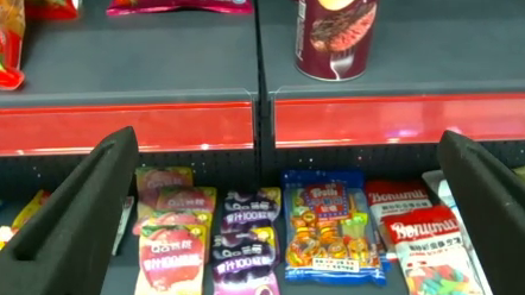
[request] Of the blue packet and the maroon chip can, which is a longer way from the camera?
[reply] The blue packet
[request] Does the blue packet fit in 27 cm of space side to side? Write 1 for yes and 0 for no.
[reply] 1
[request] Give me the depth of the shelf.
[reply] 37.8 cm
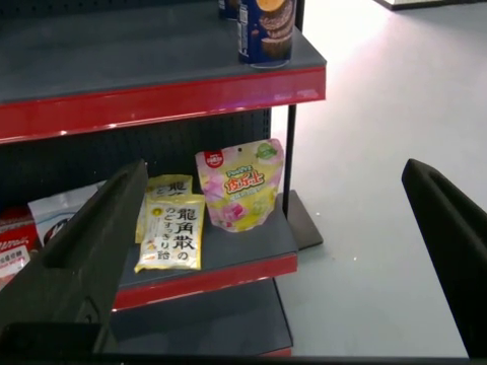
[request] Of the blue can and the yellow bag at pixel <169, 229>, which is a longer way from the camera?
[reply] The yellow bag
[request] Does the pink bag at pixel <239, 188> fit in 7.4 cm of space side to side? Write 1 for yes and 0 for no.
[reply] 0
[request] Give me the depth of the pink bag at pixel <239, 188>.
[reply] 67.7 cm
